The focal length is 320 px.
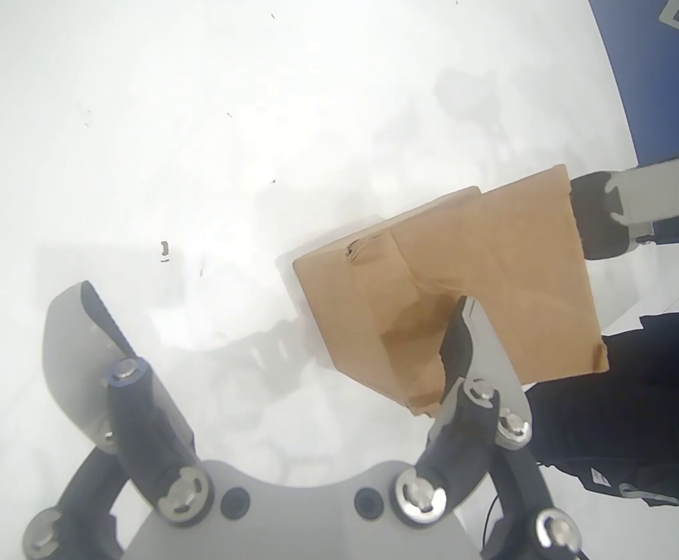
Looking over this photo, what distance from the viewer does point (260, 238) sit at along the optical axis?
0.633ft

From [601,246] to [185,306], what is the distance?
276 millimetres

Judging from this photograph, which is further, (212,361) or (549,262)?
(212,361)

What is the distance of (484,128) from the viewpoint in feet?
0.906

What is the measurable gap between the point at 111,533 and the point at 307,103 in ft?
0.758

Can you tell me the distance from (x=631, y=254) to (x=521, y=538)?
42.8 centimetres

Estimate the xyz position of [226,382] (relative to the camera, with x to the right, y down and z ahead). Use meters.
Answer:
(-0.067, 0.061, 0.180)

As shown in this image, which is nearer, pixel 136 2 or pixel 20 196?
pixel 20 196

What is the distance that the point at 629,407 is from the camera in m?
0.585

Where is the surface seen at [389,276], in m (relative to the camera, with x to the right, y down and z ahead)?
(0.018, -0.001, 0.120)

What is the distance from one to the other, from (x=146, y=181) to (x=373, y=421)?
210 millimetres

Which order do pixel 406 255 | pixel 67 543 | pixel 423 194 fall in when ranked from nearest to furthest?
pixel 67 543 → pixel 406 255 → pixel 423 194

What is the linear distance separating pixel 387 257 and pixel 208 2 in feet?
0.662

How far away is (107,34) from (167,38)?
1.27 inches

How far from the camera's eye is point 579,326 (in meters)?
0.125

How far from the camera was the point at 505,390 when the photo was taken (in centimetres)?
9.0

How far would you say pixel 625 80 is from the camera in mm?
455

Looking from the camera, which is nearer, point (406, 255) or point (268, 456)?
point (406, 255)

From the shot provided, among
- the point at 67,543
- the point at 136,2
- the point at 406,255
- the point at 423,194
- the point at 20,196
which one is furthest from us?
the point at 423,194

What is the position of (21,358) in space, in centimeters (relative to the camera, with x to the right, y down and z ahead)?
(-16.1, 4.0, 13.8)

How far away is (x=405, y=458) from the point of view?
233mm

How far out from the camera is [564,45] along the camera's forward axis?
13.09 inches

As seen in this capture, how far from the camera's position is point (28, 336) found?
0.139m
